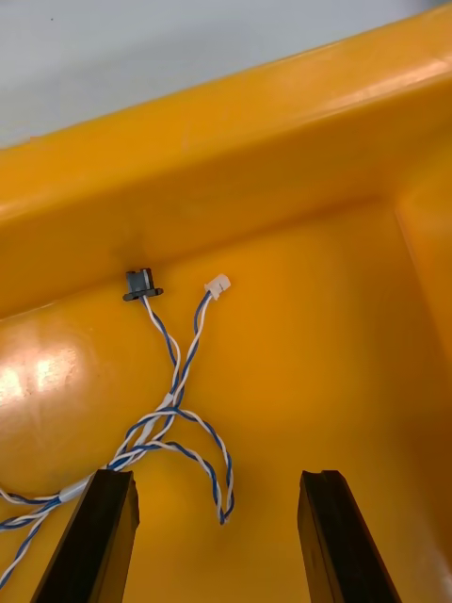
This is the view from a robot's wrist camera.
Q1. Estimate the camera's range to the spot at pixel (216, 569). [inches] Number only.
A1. 5.1

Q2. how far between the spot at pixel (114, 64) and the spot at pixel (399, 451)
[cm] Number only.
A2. 18.6

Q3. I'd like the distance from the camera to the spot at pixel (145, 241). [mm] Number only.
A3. 110

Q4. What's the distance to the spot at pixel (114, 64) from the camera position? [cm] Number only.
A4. 14.9

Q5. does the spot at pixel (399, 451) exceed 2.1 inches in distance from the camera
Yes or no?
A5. yes

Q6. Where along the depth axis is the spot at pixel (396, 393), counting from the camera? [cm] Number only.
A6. 13.5

